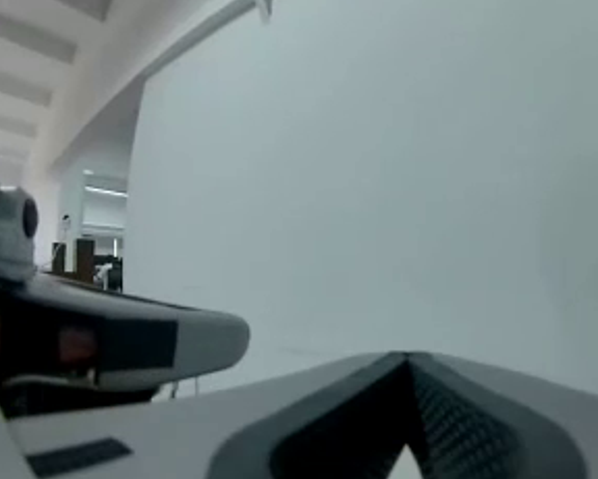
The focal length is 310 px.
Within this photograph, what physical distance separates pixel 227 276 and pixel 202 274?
140 mm

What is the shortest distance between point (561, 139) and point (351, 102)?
505mm

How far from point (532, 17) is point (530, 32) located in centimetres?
4.2

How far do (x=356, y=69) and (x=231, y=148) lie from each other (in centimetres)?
49.7

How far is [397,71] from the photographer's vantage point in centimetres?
65.7

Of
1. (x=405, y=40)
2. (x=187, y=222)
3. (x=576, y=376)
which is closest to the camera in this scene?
(x=576, y=376)

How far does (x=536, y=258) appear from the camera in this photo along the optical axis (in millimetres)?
453

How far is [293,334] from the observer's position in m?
0.83

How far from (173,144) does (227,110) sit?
1.231 ft

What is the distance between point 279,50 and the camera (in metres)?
0.94

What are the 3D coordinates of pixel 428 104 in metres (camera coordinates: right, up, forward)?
(0.271, 0.297, 0.602)

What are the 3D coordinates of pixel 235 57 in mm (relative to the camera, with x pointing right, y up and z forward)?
(-273, 666, 1104)

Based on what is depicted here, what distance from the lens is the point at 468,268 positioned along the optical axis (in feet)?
1.77

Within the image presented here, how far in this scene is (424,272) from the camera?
602mm

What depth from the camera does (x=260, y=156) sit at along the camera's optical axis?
0.95 meters

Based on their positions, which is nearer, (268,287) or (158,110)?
(268,287)

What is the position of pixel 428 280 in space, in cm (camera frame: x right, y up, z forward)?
(25.5, -9.0, 59.5)

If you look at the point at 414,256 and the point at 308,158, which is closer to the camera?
the point at 414,256

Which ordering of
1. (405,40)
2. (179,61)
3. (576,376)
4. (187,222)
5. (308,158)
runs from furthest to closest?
1. (179,61)
2. (187,222)
3. (308,158)
4. (405,40)
5. (576,376)

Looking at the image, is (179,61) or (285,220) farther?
(179,61)

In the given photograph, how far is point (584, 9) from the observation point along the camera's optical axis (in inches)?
14.06

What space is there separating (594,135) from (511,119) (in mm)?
168

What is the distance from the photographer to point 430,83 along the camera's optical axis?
0.60m
